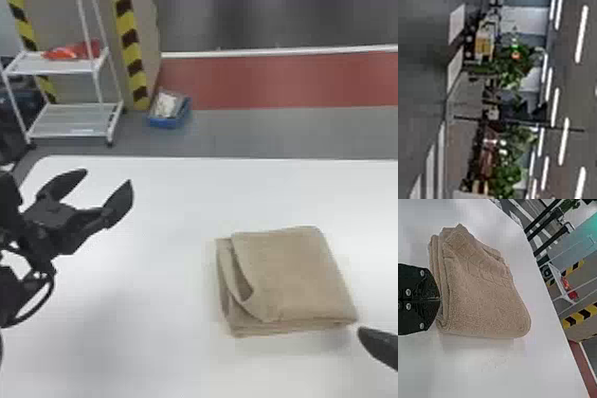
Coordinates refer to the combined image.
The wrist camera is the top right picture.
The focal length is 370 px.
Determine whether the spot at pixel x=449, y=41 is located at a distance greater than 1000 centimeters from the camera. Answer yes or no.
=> No
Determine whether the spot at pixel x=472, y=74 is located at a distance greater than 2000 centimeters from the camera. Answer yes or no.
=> No
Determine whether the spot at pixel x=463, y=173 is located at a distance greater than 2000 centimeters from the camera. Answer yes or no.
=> No
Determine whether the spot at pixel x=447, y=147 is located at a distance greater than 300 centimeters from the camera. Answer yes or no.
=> Yes
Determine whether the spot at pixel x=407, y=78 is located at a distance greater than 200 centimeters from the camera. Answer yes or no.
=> Yes
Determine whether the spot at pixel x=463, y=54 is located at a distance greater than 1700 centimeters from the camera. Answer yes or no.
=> No
